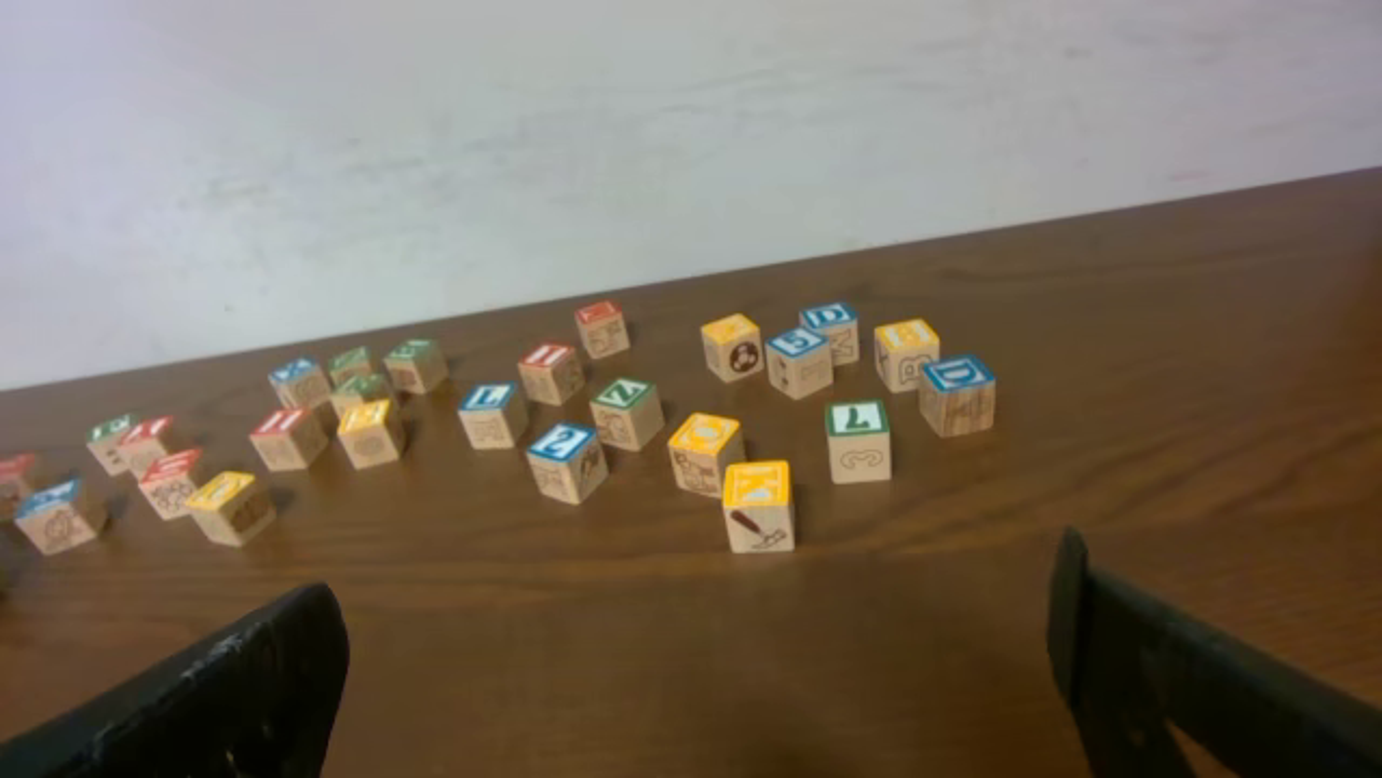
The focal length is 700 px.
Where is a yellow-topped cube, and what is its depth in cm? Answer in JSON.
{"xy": [707, 441], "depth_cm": 36.2}
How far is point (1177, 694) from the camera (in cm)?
7.1
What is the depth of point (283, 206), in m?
0.593
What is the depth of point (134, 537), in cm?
43.7
